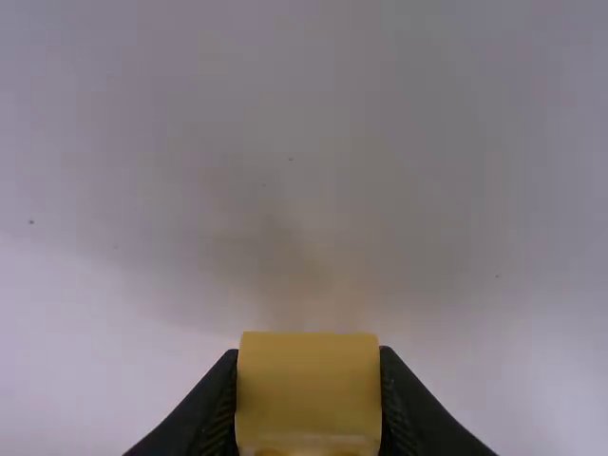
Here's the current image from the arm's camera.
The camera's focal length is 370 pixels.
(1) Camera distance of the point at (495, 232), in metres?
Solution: 0.090 metres
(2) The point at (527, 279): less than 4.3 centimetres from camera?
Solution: no
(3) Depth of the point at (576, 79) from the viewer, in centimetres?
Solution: 6.7 centimetres
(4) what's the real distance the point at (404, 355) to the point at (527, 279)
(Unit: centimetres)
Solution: 4.7 centimetres
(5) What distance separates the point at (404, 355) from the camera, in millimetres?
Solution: 125 millimetres
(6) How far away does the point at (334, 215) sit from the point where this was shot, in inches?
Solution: 3.7 inches
